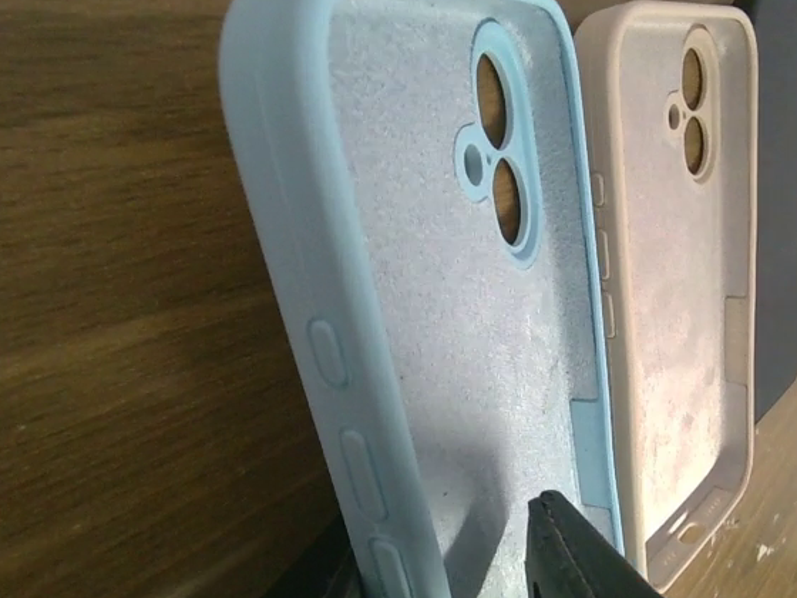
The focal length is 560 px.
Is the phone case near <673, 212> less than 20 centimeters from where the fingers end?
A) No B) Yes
B
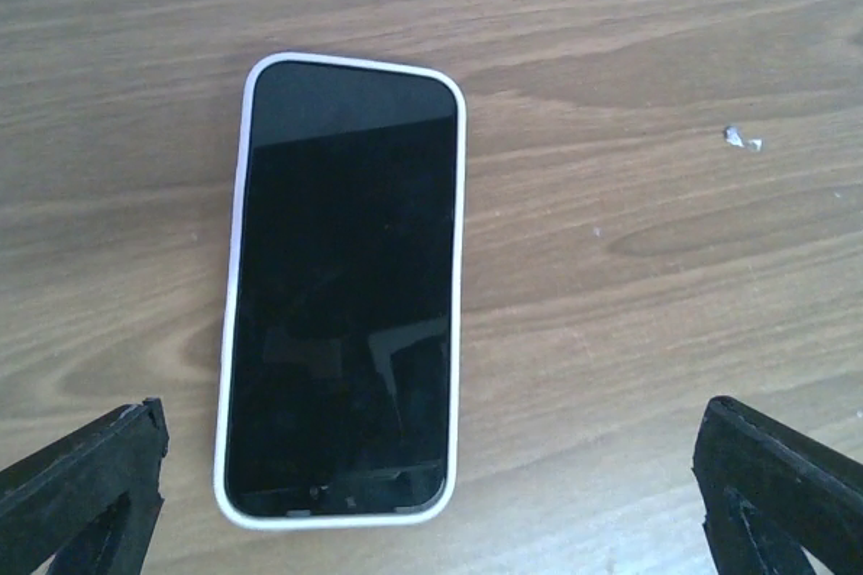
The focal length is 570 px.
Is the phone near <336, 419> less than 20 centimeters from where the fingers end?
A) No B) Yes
B
